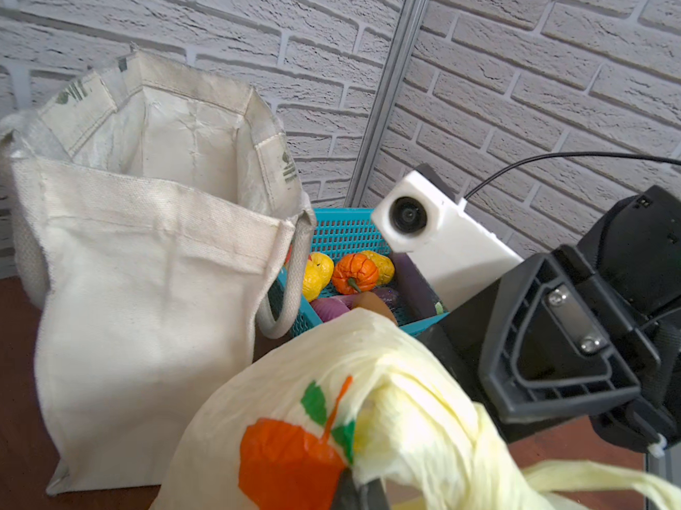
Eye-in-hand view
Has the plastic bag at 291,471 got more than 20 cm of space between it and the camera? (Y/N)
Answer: N.
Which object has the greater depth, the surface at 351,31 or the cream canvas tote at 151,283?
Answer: surface at 351,31
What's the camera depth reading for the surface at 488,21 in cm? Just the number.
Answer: 64.2
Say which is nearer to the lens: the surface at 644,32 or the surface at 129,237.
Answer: surface at 129,237
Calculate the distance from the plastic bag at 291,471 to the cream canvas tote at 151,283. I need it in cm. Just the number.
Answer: 16.6
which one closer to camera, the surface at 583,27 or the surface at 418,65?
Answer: surface at 583,27
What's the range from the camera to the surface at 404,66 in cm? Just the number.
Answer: 75.9
